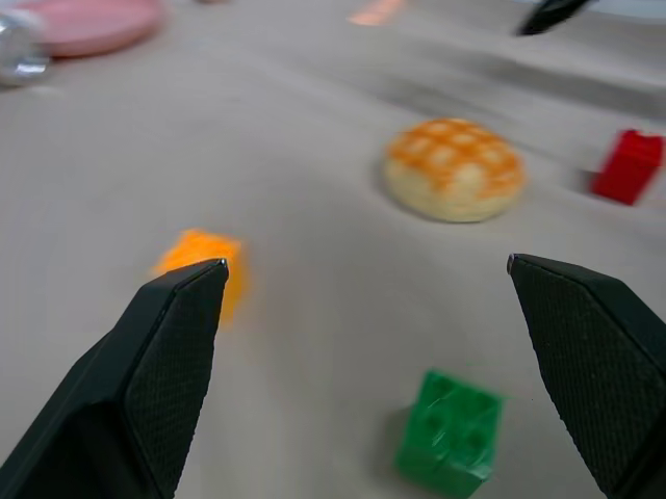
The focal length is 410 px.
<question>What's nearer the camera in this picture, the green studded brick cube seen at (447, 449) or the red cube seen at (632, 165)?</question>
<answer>The green studded brick cube</answer>
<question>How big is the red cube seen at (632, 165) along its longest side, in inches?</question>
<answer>~1.9 in</answer>
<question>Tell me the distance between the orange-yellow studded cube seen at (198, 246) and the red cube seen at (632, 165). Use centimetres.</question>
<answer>~27.8 cm</answer>
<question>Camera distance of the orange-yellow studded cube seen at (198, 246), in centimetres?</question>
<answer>~20.2 cm</answer>
